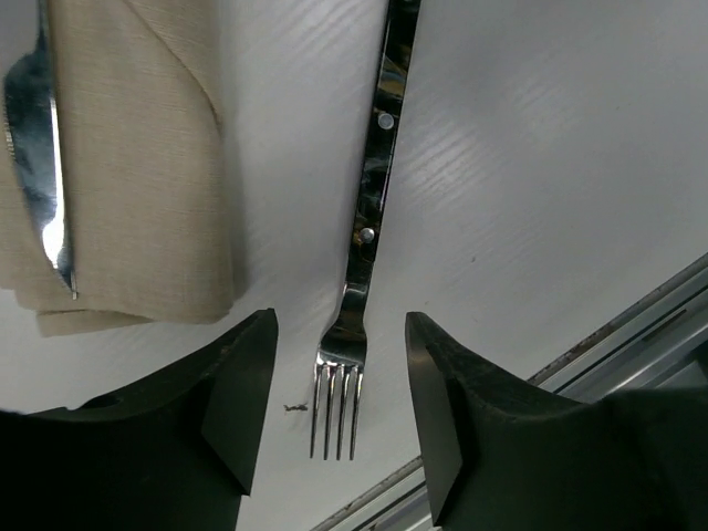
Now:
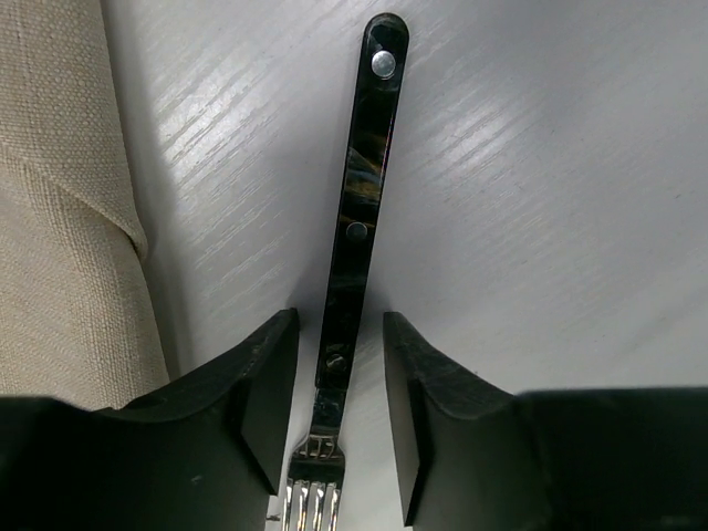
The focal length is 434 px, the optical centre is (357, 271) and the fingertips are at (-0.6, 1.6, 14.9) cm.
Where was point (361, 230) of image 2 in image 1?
[389, 120]
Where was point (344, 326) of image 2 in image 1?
[373, 204]
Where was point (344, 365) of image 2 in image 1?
[373, 238]
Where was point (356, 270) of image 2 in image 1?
[383, 154]
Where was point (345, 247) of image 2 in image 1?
[376, 133]
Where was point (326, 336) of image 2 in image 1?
[359, 212]
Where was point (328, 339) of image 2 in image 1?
[360, 214]
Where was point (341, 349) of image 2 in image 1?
[371, 225]
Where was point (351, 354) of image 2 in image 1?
[379, 230]
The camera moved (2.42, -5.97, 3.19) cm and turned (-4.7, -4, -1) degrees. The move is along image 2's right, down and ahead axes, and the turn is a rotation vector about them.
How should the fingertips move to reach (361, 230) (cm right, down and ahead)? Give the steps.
In image 1: (389, 120)
Lens distortion: small
With the camera's turn undone = (389, 120) rotated by (4.7, 4, 1) degrees = (424, 78)
Shift in y = 78 - 230 = -152 px
Pixels from centre = 78 - 271 = -193 px
Depth = (focal length · move down - pixels from centre · move ahead) / shift = (434 · (-5.97) - (-193) · 3.19) / (-152) = (-2590.98 - (-615.67)) / (-152) = -1975.31 / (-152) = 13.0 cm
Right of the camera = (x - centre x) · depth / focal length = (361 - 357) · 13.0 / 434 = 0.1 cm
Down from the camera = (y - centre y) · depth / focal length = (230 - 271) · 13.0 / 434 = -1.2 cm
From the fingertips = (right, down, depth) - fingertips = (0.1, -1.2, 13.0) - (-0.6, 1.6, 14.9) = (0.7, -2.8, -1.9) cm
Would the fingertips close on that exact spot? no
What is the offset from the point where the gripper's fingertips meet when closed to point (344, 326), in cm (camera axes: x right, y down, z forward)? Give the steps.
In image 1: (373, 204)
Lens distortion: small
With the camera's turn undone = (373, 204) rotated by (4.7, 4, 1) degrees = (406, 167)
Shift in y = 167 - 326 = -159 px
Pixels from centre = 167 - 271 = -104 px
Depth = (focal length · move down - pixels from centre · move ahead) / shift = (434 · (-5.97) - (-104) · 3.19) / (-159) = (-2590.98 - (-331.76)) / (-159) = -2259.22 / (-159) = 14.2 cm
Right of the camera = (x - centre x) · depth / focal length = (344 - 357) · 14.2 / 434 = -0.4 cm
Down from the camera = (y - centre y) · depth / focal length = (326 - 271) · 14.2 / 434 = 1.8 cm
From the fingertips = (right, down, depth) - fingertips = (-0.4, 1.8, 14.2) - (-0.6, 1.6, 14.9) = (0.2, 0.2, -0.7) cm
Would the fingertips close on that exact spot? yes
